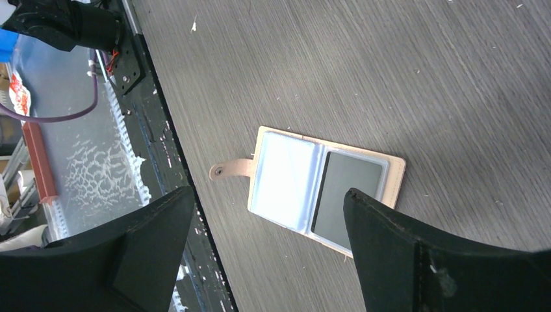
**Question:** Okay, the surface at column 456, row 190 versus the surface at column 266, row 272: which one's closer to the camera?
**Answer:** surface at column 456, row 190

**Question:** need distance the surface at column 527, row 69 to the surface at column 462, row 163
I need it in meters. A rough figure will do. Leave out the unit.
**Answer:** 0.07

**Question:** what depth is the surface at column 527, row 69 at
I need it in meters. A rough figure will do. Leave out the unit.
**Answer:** 0.19

